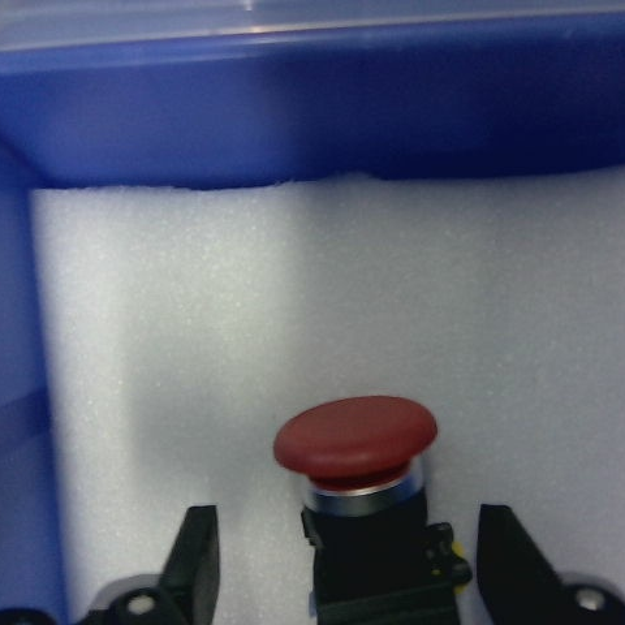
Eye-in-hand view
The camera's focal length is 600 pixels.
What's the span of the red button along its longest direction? approximately 1.5 inches
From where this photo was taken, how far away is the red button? approximately 5.2 inches
